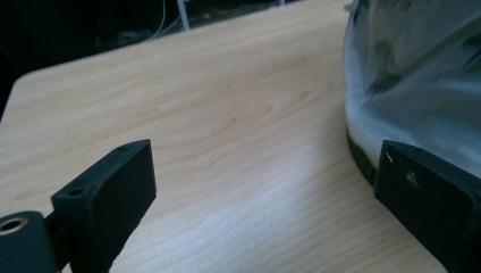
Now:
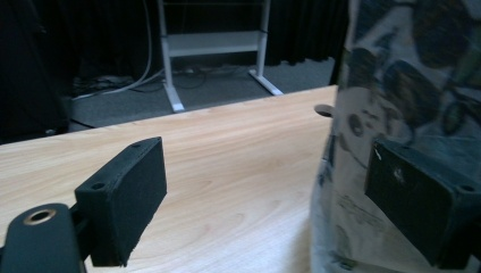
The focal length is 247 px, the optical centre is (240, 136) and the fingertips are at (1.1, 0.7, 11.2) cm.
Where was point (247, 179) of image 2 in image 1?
[272, 77]
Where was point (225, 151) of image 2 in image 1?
[246, 56]
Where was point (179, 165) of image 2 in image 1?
[200, 72]
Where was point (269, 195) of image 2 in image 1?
[296, 88]
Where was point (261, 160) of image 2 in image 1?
[286, 59]
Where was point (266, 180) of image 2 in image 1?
[292, 75]
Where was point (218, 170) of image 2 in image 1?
[241, 72]
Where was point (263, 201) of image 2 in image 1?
[290, 94]
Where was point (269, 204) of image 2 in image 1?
[297, 95]
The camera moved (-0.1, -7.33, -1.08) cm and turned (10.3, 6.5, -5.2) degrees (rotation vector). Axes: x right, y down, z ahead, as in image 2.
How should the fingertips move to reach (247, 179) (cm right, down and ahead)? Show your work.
Same point in image 1: (272, 77)
Lens distortion: small
With the camera's turn undone = (272, 77) rotated by (-10.3, -6.5, 5.2) degrees = (246, 125)
Parallax in y = 125 - 179 = -54 px
Pixels from centre = 125 - 136 = -11 px
Depth = (focal length * move down - pixels from centre * move ahead) / parallax = (247 * (-7.33) - (-11) * (-1.08)) / (-54) = (-1810.51 - 11.88) / (-54) = -1822.39 / (-54) = 33.7 cm
Right of the camera ~ 1.1 cm
Down from the camera ~ 5.8 cm
From the fingertips = (right, down, depth) - fingertips = (1.1, 5.8, 33.7) - (1.1, 0.7, 11.2) = (0.0, 5.1, 22.5) cm
Would the fingertips close on that exact spot? no
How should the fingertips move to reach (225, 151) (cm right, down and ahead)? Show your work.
Same point in image 1: (246, 56)
Lens distortion: small
With the camera's turn undone = (246, 56) rotated by (-10.3, -6.5, 5.2) degrees = (223, 102)
Parallax in y = 102 - 151 = -49 px
Pixels from centre = 102 - 136 = -34 px
Depth = (focal length * move down - pixels from centre * move ahead) / parallax = (247 * (-7.33) - (-34) * (-1.08)) / (-49) = (-1810.51 - 36.72) / (-49) = -1847.23 / (-49) = 37.7 cm
Right of the camera = (x - centre x) * depth / focal length = (225 - 240) * 37.7 / 247 = -2.3 cm
Down from the camera = (y - centre y) * depth / focal length = (151 - 136) * 37.7 / 247 = 2.3 cm
From the fingertips = (right, down, depth) - fingertips = (-2.3, 2.3, 37.7) - (1.1, 0.7, 11.2) = (-3.4, 1.6, 26.5) cm
Would the fingertips close on that exact spot? no
